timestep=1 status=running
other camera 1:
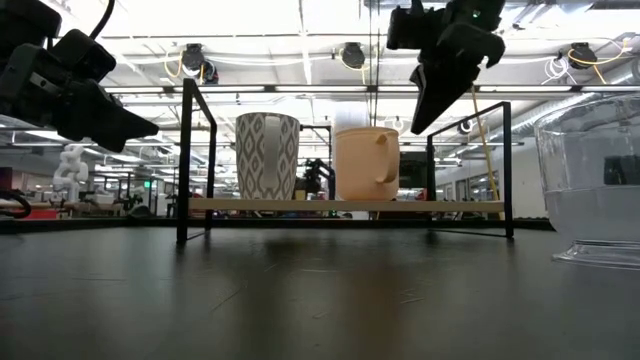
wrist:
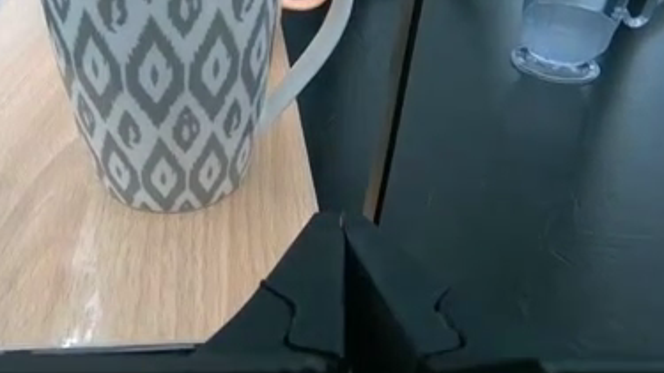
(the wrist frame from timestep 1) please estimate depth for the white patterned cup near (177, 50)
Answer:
about 17.5 cm
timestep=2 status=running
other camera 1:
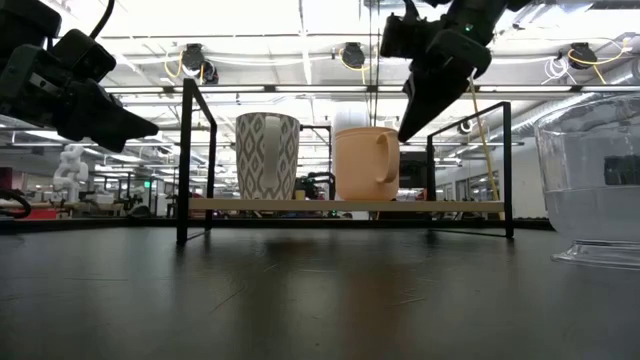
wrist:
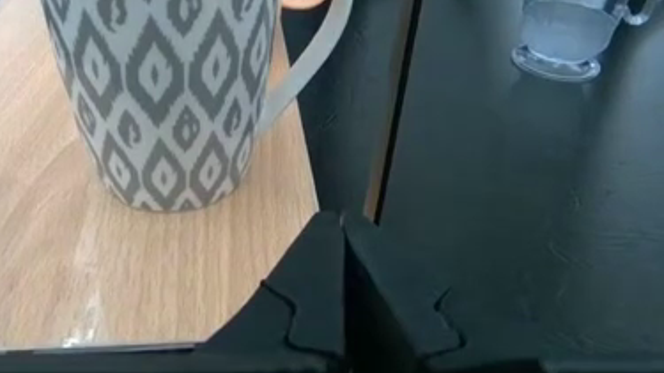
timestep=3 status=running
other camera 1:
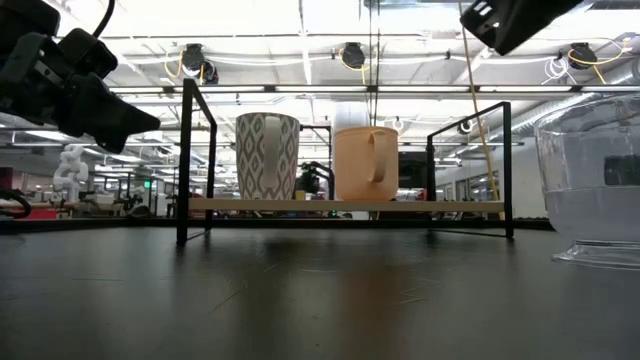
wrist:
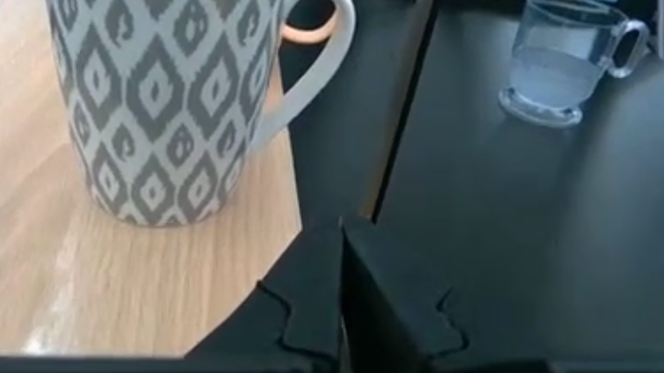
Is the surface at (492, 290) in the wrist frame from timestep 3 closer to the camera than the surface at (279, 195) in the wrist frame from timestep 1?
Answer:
no
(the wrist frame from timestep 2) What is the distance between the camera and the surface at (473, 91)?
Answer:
about 42.5 cm
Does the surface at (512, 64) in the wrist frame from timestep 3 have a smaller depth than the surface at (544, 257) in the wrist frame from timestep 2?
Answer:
no
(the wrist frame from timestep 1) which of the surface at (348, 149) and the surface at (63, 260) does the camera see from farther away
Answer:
the surface at (348, 149)
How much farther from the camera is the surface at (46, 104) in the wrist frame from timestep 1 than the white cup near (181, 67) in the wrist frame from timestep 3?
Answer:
10.5 cm
